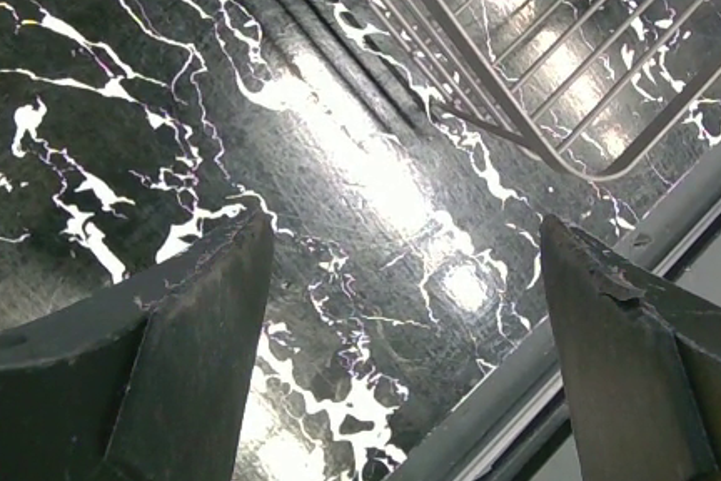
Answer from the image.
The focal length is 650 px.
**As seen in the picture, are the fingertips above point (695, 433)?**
Yes.

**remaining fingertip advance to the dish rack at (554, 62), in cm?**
17.6 cm.

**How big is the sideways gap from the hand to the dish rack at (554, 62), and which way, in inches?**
Right 2.9 in.

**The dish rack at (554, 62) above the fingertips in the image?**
Yes.

